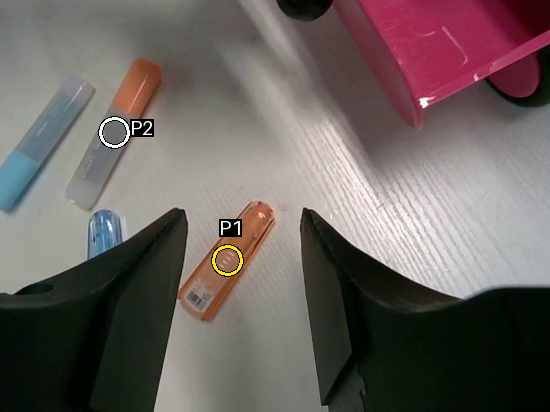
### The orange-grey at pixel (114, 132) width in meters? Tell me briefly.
Maybe 0.02 m.

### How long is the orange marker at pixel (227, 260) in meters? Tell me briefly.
0.09 m end to end.

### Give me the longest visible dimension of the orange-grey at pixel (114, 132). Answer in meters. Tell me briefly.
0.12 m, roughly.

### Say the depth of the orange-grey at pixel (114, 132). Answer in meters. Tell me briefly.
The depth is 0.29 m.

